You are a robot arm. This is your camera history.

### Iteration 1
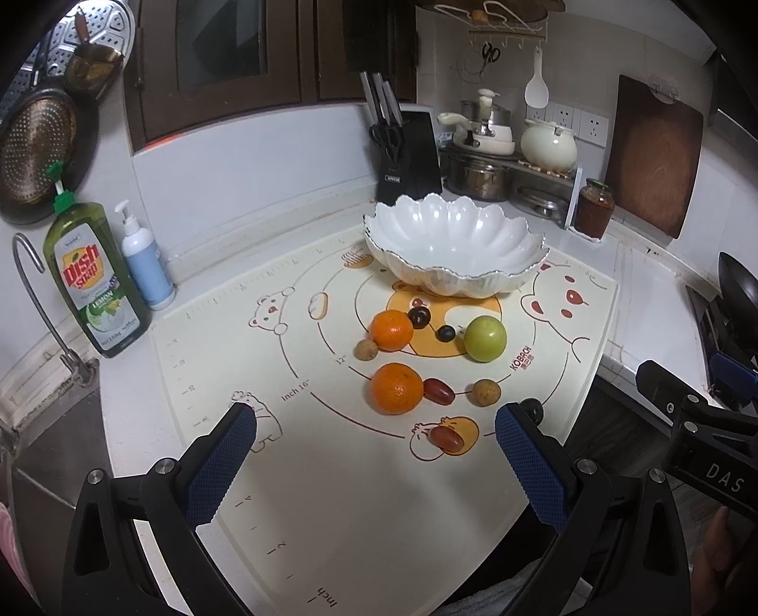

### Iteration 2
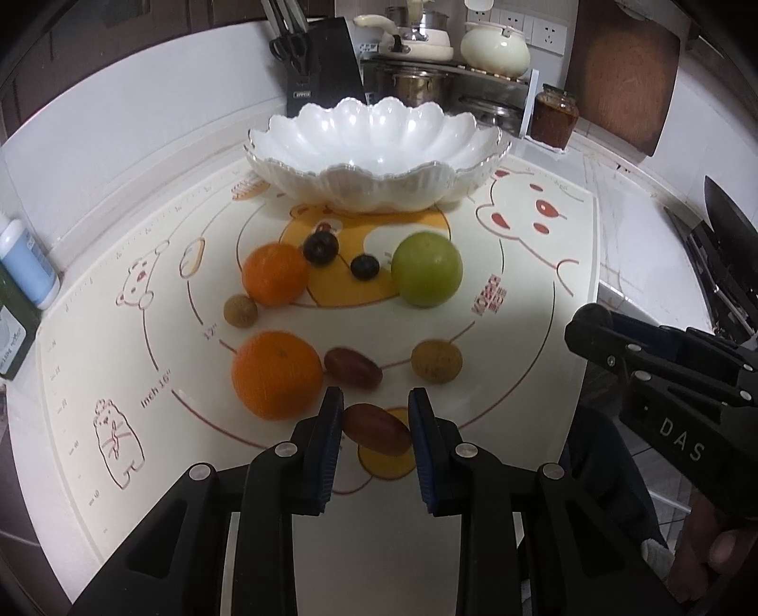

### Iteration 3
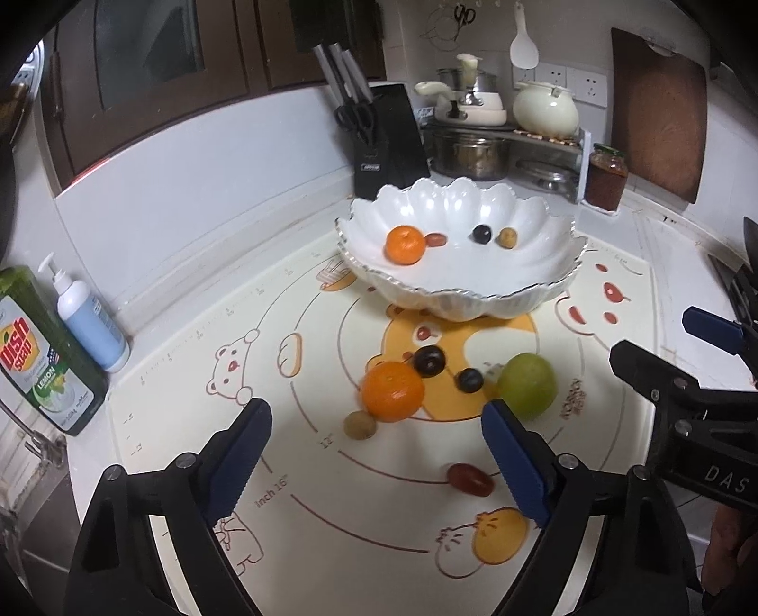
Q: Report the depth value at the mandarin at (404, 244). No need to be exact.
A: Depth: 0.32 m.
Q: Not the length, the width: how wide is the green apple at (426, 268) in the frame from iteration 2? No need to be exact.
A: Looks like 0.05 m.
